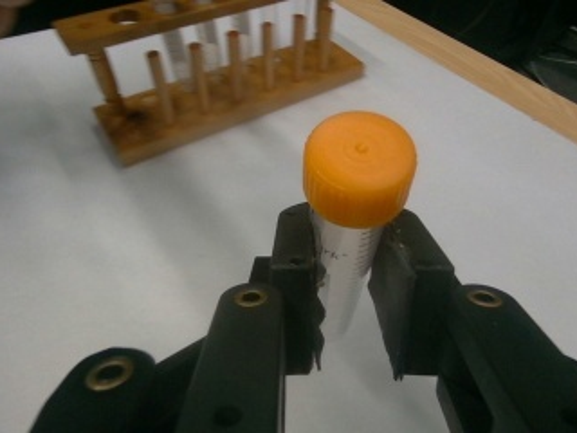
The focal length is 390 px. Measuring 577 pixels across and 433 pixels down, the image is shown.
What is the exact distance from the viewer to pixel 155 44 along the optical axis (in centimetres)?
42.1

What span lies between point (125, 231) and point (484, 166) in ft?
0.896

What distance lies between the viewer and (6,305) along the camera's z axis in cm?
23.1

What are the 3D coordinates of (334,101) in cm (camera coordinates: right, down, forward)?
(4.3, -10.6, 36.2)

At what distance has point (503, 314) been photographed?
0.211 ft

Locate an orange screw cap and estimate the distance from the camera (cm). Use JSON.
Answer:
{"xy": [357, 193], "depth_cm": 5.7}

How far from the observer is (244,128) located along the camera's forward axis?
0.335 meters

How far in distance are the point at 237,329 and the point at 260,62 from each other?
34.9 centimetres

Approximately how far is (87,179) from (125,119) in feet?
0.186

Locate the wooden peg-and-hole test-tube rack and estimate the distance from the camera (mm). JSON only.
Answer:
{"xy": [222, 82], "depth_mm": 349}

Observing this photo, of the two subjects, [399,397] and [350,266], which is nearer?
[350,266]

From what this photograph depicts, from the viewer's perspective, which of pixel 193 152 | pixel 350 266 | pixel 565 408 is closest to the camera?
pixel 565 408

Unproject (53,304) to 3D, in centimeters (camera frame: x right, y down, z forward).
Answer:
(-13.6, 5.1, 23.2)

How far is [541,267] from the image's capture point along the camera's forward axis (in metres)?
0.247

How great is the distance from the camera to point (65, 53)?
16.16 inches

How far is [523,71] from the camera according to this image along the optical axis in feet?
5.107

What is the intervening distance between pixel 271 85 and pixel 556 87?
162.5cm

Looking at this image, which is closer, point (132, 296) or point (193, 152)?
point (132, 296)

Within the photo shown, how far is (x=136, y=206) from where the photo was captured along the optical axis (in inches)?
10.98
